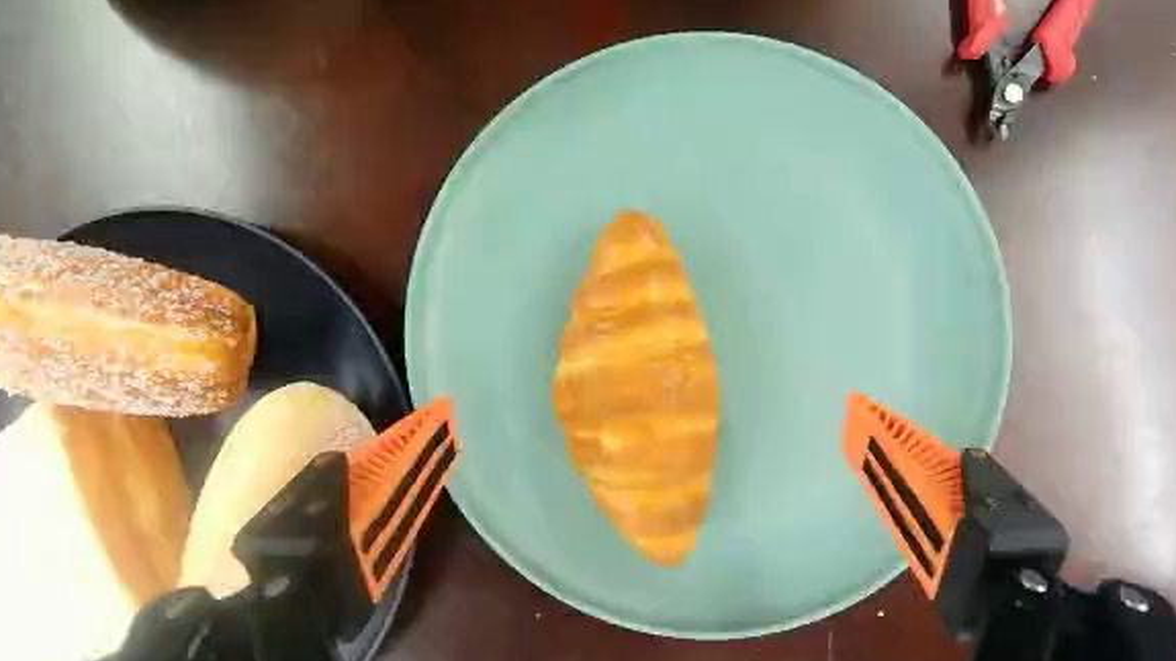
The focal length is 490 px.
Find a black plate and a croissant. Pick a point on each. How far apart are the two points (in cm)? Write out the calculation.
Black plate: at (328, 291), depth ≈ 22.5 cm
Croissant: at (643, 393), depth ≈ 18.0 cm
Gap across the image ≈ 15.1 cm
Depth gap = 22.5 - 18.0 = 4.5 cm
Distance = sqrt(gap across the image^2 + depth gap^2) = sqrt(15.1^2 + 4.5^2) = 15.8 cm
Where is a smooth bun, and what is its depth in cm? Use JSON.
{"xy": [275, 463], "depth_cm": 17.8}
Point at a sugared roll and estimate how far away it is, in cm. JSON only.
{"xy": [109, 332], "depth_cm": 18.0}
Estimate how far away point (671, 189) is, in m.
0.224
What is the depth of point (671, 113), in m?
0.222
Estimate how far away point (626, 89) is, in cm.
22.0
